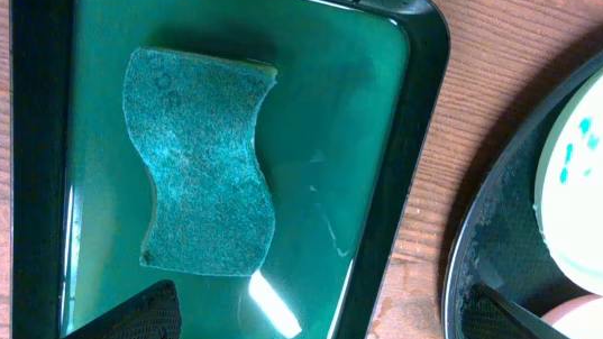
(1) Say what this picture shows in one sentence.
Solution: A wavy green sponge-like pad lies in a green tray with a black rim on a wooden surface, next to a dark round-edged container holding pale items.
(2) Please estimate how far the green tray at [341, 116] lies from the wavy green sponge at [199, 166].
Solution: 0.085 m
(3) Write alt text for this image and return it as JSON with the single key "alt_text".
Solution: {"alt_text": "Top-down view of a wavy green pad in a black-rimmed green tray on a wood-grain surface, with part of a dark container holding pale items at the right."}
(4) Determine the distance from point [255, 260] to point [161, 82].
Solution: 0.104 m
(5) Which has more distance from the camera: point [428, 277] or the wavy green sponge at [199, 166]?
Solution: Point [428, 277]
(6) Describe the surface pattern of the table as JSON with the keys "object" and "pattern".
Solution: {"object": "table", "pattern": "wood grain"}
